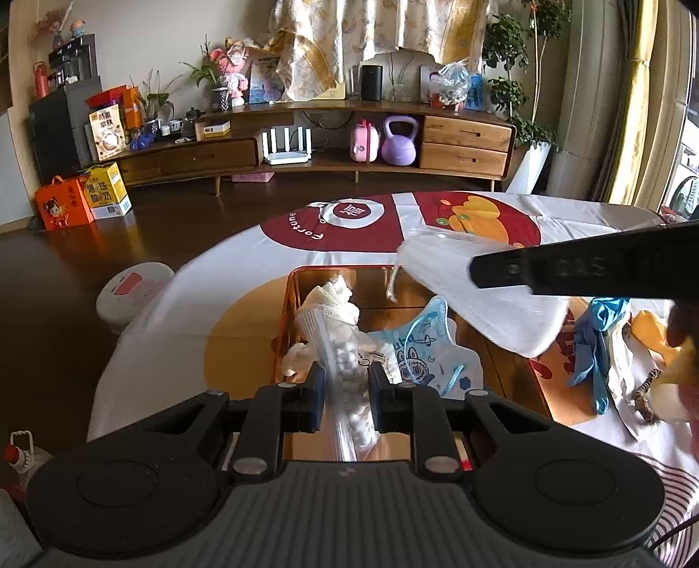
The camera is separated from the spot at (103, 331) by 96.1 centimetres.
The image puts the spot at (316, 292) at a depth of 27.5 centimetres.
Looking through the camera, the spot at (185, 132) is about 148.2 centimetres away.
